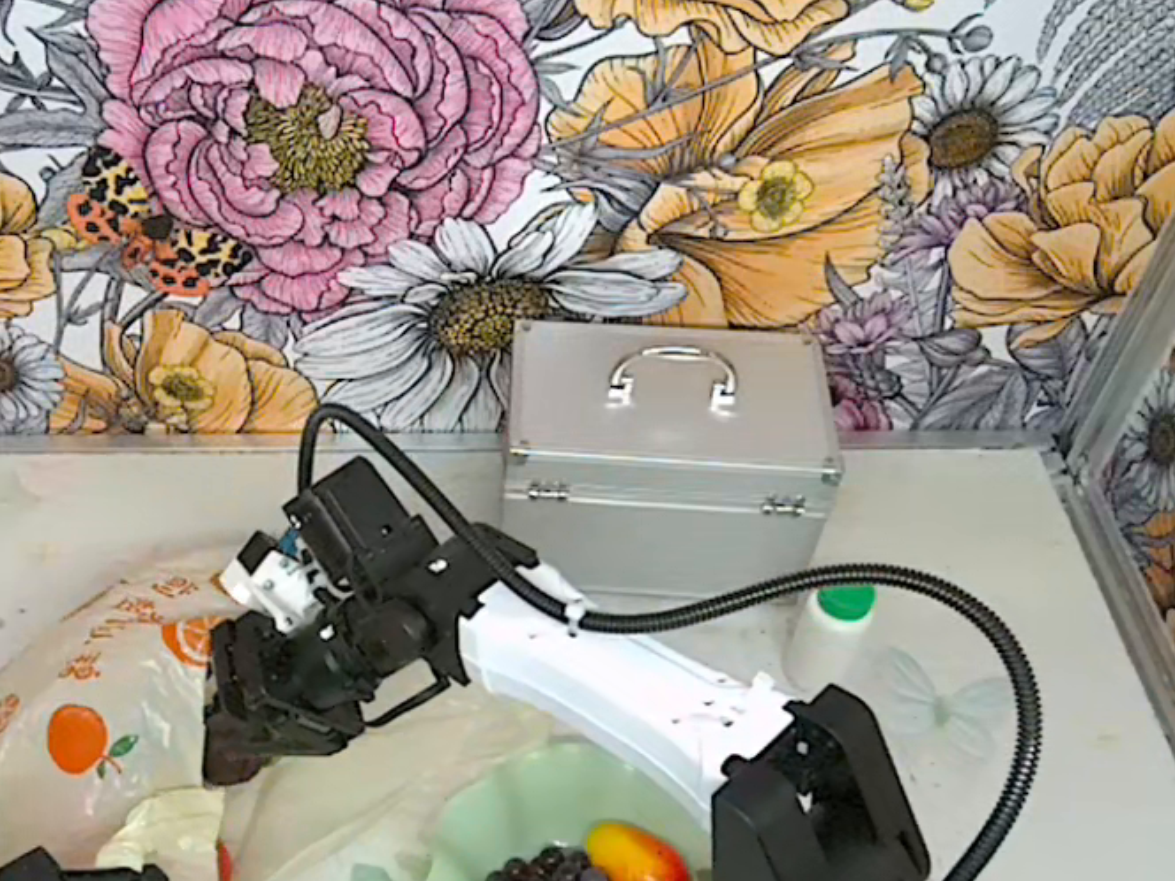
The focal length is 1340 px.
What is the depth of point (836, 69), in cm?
101.5
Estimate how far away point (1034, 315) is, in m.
1.19
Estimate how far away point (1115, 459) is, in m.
1.26
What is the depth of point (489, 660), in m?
0.72
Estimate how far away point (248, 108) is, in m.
1.04
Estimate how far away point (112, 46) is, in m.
1.00
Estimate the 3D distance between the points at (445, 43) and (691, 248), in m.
0.28
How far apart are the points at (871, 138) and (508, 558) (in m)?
0.55
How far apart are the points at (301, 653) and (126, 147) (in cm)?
46.4
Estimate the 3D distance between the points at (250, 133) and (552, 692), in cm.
57.2
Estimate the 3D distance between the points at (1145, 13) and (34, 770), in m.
0.95
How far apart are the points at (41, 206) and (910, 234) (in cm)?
72.0
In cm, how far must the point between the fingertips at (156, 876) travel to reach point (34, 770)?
11.5
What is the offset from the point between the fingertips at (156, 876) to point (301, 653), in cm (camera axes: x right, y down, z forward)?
7.8, -12.3, 7.4
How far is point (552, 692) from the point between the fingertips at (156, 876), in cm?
25.7
